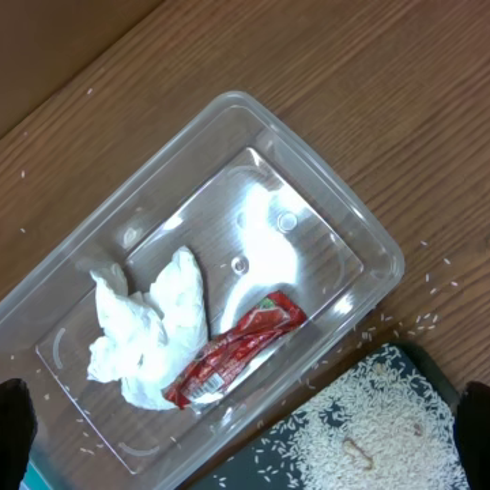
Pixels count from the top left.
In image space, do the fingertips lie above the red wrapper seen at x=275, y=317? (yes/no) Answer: No.
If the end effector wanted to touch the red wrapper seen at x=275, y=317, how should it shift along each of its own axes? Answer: Right by 0.027m; down by 0.150m; forward by 0.254m.
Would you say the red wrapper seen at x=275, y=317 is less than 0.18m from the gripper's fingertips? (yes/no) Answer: No.
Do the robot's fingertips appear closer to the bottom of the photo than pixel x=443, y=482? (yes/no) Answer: No.
